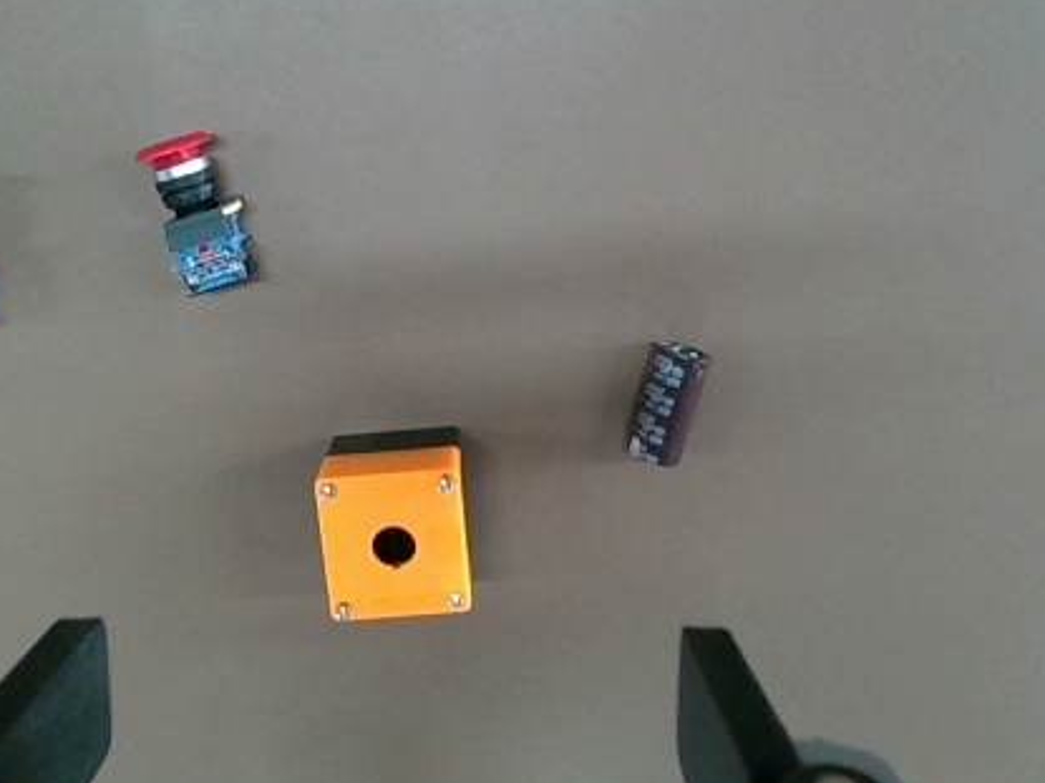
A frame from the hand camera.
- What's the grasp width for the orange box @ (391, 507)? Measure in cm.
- Roughly 7.2 cm.
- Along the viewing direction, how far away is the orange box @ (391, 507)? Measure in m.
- Estimated at 0.486 m.
